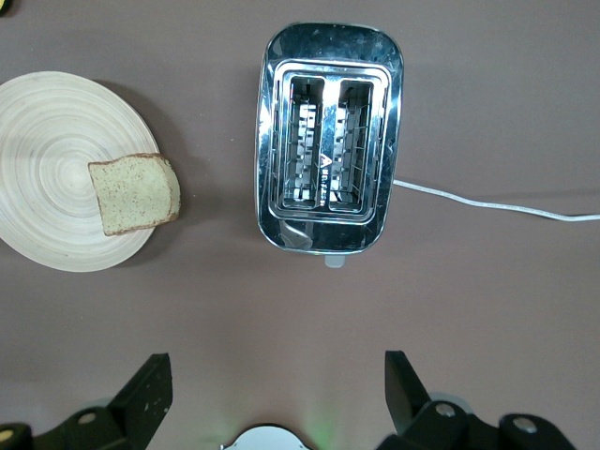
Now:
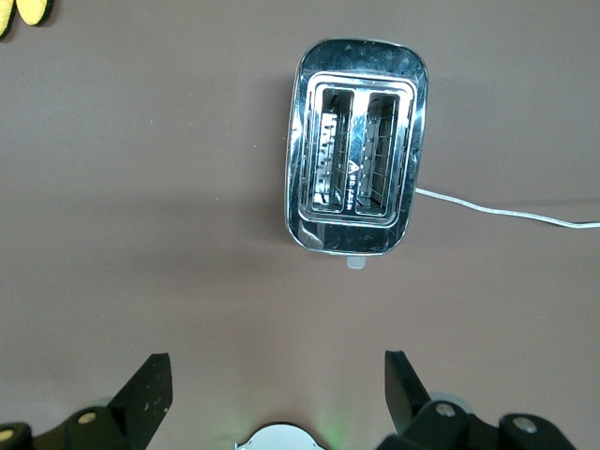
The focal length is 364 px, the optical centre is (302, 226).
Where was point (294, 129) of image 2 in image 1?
[262, 121]
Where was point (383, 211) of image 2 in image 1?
[359, 207]
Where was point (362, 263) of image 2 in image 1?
[341, 262]
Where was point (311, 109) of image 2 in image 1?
[279, 99]
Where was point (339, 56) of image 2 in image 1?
[307, 42]
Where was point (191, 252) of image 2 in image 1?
[169, 251]
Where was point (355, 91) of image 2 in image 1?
[325, 79]
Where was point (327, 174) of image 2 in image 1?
[304, 169]
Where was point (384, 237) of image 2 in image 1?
[361, 234]
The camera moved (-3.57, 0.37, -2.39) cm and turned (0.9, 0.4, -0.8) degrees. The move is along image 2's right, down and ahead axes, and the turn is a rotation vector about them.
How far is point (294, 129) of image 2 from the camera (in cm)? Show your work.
Same point in image 1: (262, 121)
Lens distortion: small
With the camera's turn undone = (262, 121) rotated by (-0.9, -0.4, 0.8) degrees = (261, 127)
Parallax in x = 261 − 294 = -33 px
Pixels from centre = 261 − 302 = -41 px
Depth = (focal length × move right − pixels from centre × move ahead) ÷ parallax = (364 × (-3.57) − (-41) × (-2.39)) ÷ (-33) = (-1299.48 − 97.99) ÷ (-33) = -1397.47 ÷ (-33) = 42.3 cm
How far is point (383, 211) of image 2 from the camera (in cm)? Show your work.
Same point in image 1: (359, 207)
Lens distortion: small
With the camera's turn undone = (359, 207) rotated by (-0.9, -0.4, 0.8) degrees = (357, 214)
Parallax in x = 357 − 383 = -26 px
Pixels from centre = 357 − 302 = 55 px
Depth = (focal length × move right − pixels from centre × move ahead) ÷ parallax = (364 × (-3.57) − 55 × (-2.39)) ÷ (-26) = (-1299.48 − (-131.45)) ÷ (-26) = -1168.03 ÷ (-26) = 44.9 cm
